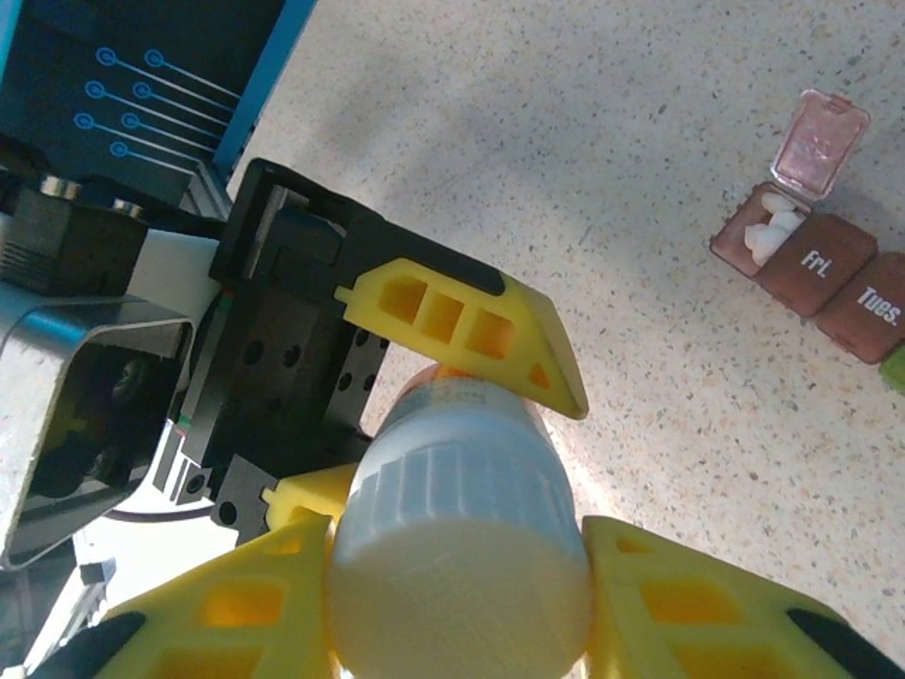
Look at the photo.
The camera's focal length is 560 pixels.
Question: Length of the end lid at (x=827, y=126) (longest side)?
A. 3.9 cm B. 1.8 cm
Answer: A

Question: Would you mind estimating how wide the end lid at (x=827, y=126) is (centimeters)?
Answer: 2.5 cm

Question: What's the distance to the end lid at (x=827, y=126) from the camera position?
A. 38.9 cm B. 21.1 cm
Answer: B

